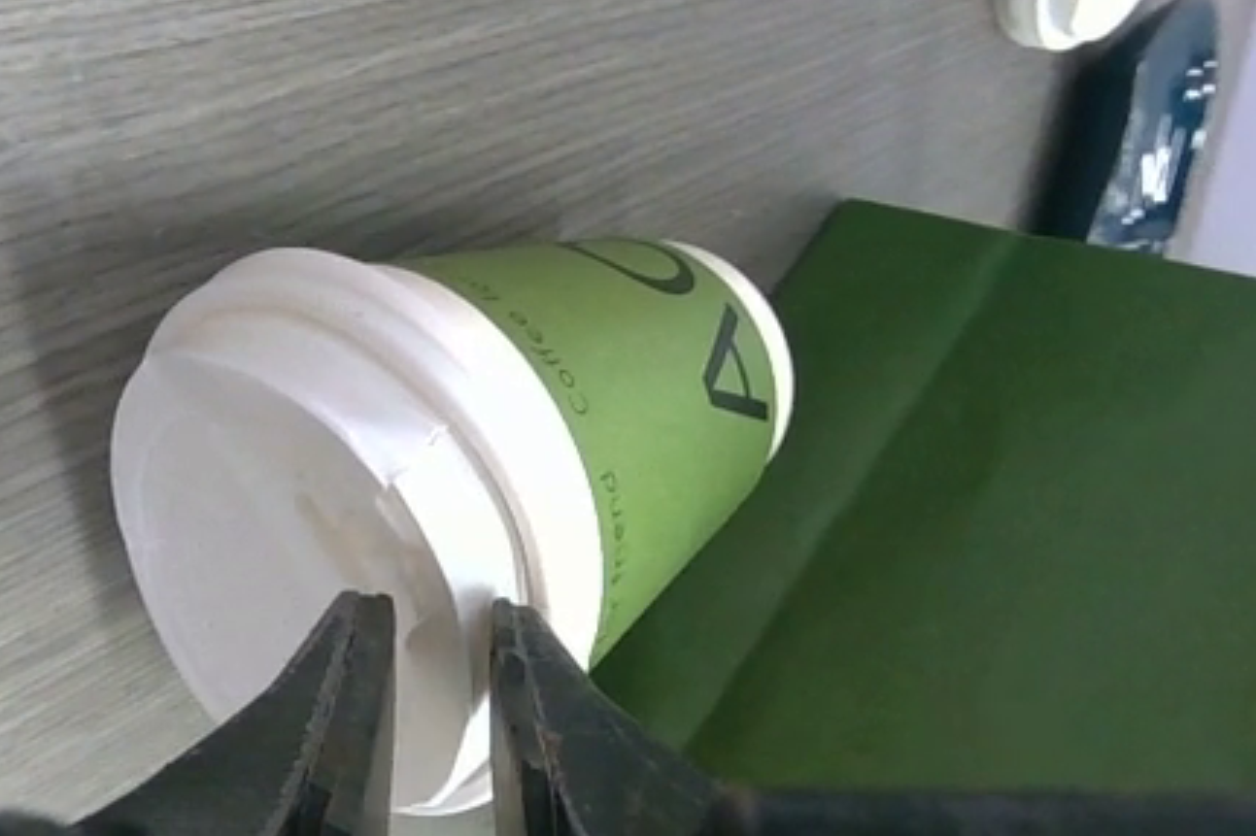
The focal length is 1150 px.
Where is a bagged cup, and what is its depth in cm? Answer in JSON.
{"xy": [526, 423], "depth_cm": 15.1}
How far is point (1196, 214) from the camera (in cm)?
76.7
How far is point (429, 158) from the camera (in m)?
0.226
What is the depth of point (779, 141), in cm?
32.1
